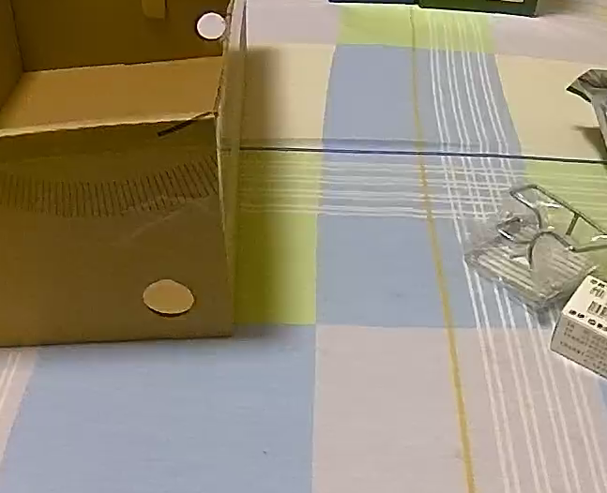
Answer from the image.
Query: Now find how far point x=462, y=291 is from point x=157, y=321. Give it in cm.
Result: 17.4 cm
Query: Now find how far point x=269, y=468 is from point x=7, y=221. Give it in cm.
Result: 16.8 cm
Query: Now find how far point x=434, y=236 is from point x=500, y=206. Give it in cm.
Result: 6.0 cm
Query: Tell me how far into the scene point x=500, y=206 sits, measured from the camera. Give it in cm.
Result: 45.9 cm
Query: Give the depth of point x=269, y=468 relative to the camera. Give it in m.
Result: 0.313 m
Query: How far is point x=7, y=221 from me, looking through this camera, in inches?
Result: 12.0 in
